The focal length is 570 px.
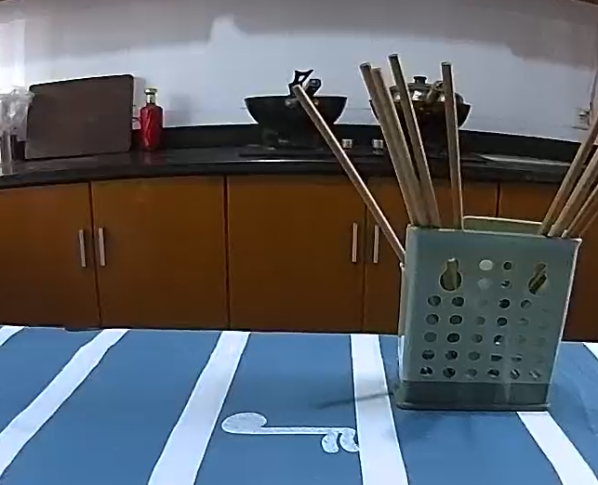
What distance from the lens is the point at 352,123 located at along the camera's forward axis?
2.08m

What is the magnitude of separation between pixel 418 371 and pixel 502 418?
3.04 inches

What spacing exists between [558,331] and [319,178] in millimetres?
1167

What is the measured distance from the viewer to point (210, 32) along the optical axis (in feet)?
6.60

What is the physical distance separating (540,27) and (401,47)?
58.2cm

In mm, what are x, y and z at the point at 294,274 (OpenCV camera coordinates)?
(-13, 88, 1592)

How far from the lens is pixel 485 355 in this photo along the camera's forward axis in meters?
0.42

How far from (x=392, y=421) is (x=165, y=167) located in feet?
4.11

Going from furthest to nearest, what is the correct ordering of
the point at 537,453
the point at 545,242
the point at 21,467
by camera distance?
the point at 545,242 > the point at 537,453 > the point at 21,467

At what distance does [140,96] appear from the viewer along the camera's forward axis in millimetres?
2046

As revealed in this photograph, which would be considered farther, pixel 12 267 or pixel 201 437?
pixel 12 267

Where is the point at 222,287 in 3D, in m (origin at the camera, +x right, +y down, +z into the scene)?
(-0.213, 0.124, 1.595)

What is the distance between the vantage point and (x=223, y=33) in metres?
2.01

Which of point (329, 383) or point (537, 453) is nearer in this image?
point (537, 453)

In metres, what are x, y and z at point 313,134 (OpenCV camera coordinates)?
(0.046, -0.338, 1.764)

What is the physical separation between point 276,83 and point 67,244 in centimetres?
95.6

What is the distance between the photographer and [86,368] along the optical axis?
0.49 m

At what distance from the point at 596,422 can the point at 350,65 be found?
1.82m

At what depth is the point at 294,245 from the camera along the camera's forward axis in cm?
157.7

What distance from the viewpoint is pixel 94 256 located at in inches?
61.56

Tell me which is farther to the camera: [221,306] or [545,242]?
[221,306]

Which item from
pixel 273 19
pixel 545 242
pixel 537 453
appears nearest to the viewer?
pixel 537 453

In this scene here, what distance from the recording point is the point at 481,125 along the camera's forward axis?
2.09 metres
